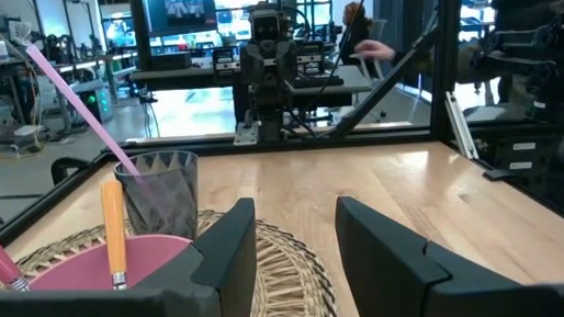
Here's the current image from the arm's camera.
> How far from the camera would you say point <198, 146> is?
Its depth is about 77.1 cm.
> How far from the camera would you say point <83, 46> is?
Its depth is about 479.3 cm.
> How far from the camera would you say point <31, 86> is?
Its depth is about 413.8 cm.
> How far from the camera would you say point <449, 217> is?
Its depth is about 48.0 cm.
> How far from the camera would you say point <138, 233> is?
Its depth is about 37.5 cm.
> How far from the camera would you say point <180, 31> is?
Its depth is about 125.1 cm.
